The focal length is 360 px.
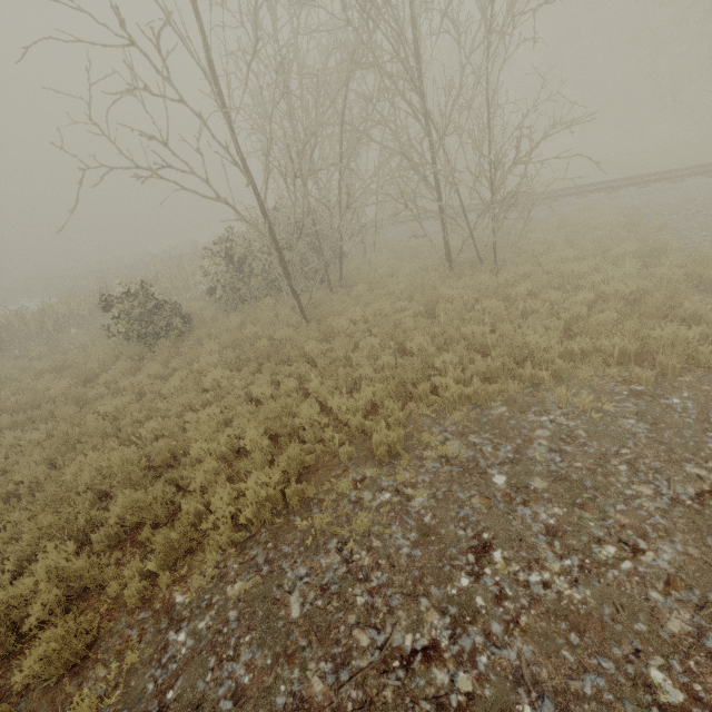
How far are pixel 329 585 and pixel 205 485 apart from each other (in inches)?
100

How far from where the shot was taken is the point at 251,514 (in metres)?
4.80

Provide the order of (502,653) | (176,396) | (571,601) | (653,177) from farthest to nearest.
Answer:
(653,177), (176,396), (571,601), (502,653)

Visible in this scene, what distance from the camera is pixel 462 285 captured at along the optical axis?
10.1 m

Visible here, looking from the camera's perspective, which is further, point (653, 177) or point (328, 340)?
point (653, 177)

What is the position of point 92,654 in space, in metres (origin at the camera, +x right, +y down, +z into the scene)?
(-2.89, 3.28, 3.90)

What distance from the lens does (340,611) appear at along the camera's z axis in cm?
372

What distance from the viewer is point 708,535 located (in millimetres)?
3561

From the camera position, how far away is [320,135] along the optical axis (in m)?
10.7

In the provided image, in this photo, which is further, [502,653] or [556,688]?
[502,653]

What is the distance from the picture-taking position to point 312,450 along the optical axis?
595cm

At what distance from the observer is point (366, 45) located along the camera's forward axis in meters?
8.79

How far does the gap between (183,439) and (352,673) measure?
449 centimetres

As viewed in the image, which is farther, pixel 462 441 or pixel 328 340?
pixel 328 340

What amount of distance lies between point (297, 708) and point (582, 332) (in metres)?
7.54

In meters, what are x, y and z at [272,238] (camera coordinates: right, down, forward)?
(-2.21, -3.09, 9.36)

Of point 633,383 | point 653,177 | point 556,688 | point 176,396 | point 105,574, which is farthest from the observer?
point 653,177

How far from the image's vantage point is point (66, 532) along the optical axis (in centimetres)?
474

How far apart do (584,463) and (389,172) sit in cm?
759

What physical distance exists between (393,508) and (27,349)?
18.6 meters

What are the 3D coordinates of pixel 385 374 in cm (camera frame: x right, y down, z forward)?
(60, 37, 723)

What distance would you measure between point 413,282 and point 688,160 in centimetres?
1833

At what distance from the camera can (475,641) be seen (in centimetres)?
324
